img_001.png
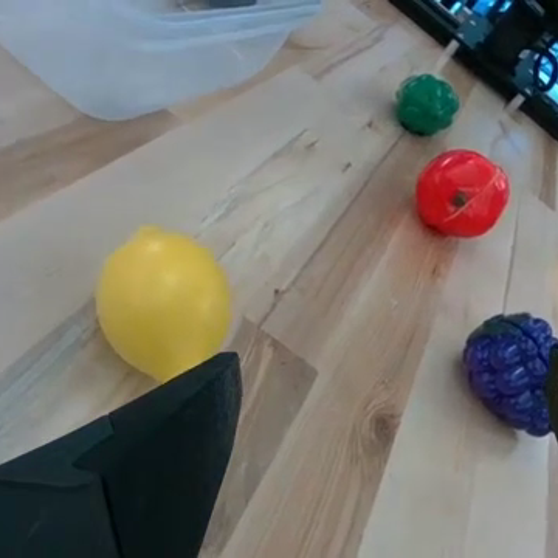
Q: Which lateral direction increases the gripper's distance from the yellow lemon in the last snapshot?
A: right
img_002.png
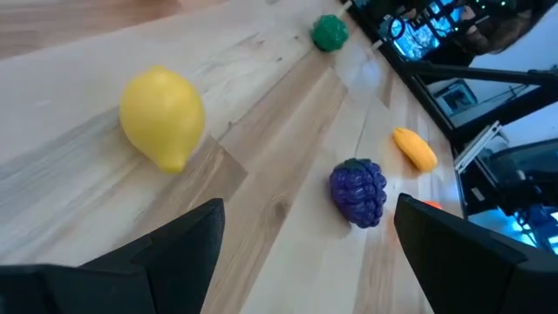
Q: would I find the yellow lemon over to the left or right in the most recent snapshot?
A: left
